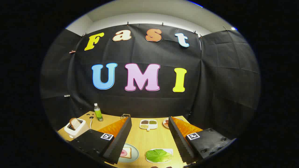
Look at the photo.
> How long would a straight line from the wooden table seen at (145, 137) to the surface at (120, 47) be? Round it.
Approx. 40 inches.
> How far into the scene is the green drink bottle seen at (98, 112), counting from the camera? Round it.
Approx. 21 inches.
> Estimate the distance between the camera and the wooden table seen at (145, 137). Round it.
Approx. 18 inches.
